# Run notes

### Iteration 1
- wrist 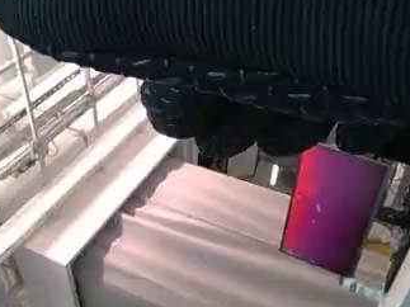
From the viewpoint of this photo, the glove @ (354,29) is 6.6 cm away.
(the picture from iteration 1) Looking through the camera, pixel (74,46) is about 8.5 cm away.

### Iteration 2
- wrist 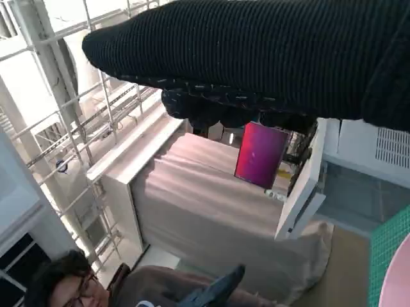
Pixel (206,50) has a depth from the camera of 7.2 cm.
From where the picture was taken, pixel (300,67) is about 6.5 cm away.
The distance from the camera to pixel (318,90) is 6.5 cm.
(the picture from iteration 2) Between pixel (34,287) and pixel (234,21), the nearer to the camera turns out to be pixel (234,21).
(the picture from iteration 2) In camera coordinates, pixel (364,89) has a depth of 6.0 cm.
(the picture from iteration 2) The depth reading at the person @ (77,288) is 76.6 cm.
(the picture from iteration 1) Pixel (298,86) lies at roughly 7.4 cm from the camera.
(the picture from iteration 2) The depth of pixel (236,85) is 7.5 cm.
